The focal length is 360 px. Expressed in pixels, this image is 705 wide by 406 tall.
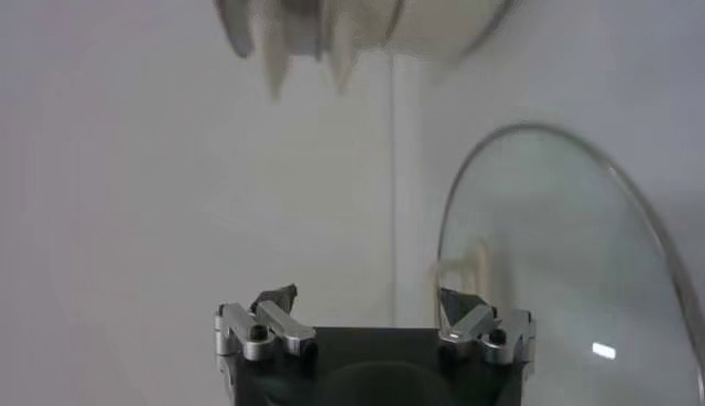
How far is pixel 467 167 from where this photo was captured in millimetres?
360

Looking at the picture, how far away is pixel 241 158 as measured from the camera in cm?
60.9

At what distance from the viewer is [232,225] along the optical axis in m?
0.61

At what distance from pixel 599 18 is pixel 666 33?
0.139 ft

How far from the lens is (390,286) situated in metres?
0.64

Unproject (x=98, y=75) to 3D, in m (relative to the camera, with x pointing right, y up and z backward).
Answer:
(-0.419, 0.210, -0.587)

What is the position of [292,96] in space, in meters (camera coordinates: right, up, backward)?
(-0.106, 0.184, -0.619)

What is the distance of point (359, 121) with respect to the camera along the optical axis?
2.071ft

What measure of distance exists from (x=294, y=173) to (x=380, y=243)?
19.0cm

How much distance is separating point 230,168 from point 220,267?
16.6cm

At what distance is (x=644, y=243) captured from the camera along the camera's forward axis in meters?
0.18

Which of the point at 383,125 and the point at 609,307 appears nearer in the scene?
the point at 609,307

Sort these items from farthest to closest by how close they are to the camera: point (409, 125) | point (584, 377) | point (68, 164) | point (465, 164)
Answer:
point (68, 164)
point (409, 125)
point (465, 164)
point (584, 377)

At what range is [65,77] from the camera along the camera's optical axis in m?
0.59

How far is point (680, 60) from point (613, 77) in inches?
1.23

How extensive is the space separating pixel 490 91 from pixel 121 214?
1.905 ft

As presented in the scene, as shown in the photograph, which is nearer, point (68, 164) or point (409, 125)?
point (409, 125)

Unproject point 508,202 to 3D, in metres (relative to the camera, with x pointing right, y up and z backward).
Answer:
(0.125, 0.002, -0.294)

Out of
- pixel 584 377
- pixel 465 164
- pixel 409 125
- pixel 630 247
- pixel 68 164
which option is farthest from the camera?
pixel 68 164

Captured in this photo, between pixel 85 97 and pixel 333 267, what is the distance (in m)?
0.49

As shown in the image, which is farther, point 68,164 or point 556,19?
point 68,164

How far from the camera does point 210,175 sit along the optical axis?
23.75 inches

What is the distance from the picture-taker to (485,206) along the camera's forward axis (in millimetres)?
330
